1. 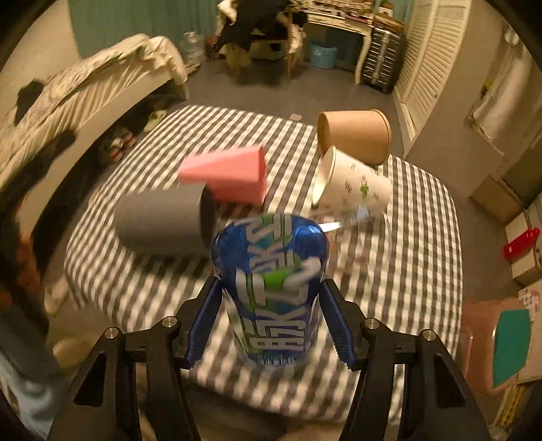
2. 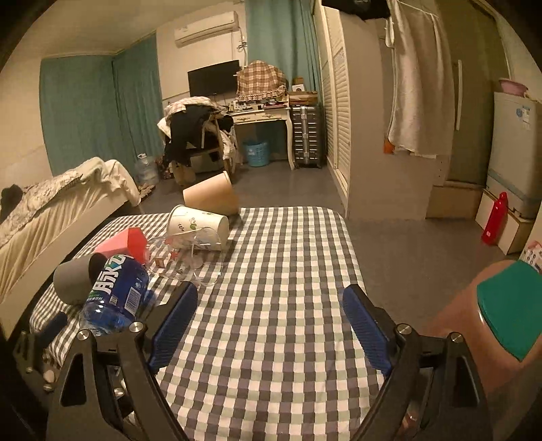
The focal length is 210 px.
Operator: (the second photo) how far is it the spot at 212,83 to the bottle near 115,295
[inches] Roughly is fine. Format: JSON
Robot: {"result_in": 115}
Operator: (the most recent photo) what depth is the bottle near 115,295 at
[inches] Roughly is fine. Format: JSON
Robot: {"result_in": 7}
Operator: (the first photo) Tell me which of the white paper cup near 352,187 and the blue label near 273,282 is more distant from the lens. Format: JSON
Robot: {"result": "white paper cup"}
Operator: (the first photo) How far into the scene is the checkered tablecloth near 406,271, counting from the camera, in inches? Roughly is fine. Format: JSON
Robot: {"result_in": 8}
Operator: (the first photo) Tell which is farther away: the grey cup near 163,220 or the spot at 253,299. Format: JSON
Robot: {"result": "grey cup near 163,220"}
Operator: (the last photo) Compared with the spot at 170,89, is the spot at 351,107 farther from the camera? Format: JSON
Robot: {"result": false}
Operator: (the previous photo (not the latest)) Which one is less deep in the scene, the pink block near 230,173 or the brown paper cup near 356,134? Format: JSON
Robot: {"result": "pink block"}
